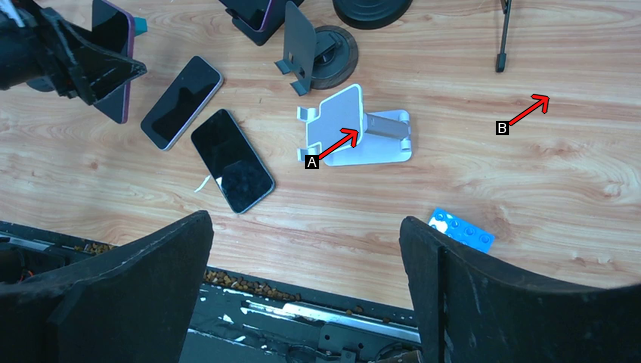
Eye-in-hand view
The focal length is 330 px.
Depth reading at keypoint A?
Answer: Approximately 32.5 cm.
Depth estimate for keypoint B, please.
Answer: Depth: 37.2 cm.
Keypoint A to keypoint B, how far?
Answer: 23.7 cm or so.
